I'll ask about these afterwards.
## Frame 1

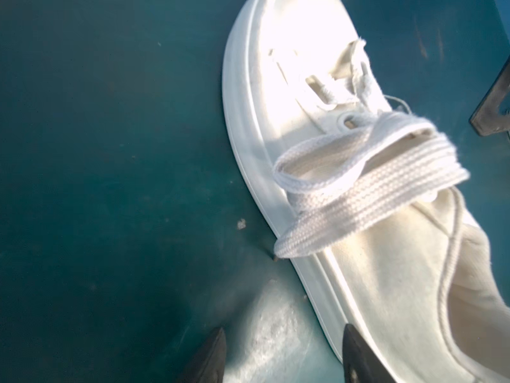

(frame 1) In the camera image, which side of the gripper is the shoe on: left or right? right
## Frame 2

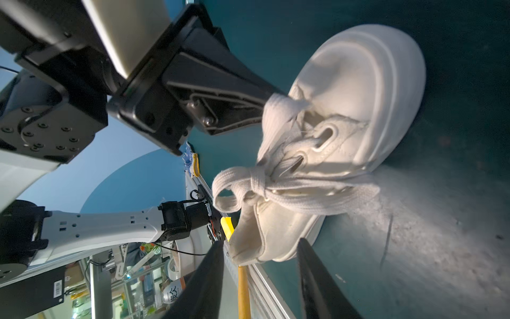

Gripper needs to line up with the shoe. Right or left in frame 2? right
